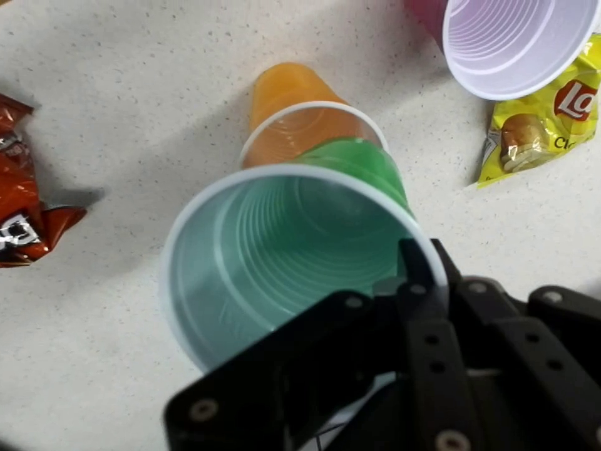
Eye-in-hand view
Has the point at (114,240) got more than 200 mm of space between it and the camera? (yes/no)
yes

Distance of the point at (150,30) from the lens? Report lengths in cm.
32.1

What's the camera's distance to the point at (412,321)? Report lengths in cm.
10.4

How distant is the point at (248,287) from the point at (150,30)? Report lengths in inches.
8.5

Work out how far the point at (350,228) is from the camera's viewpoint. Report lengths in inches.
9.5

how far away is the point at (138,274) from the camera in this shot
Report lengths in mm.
448

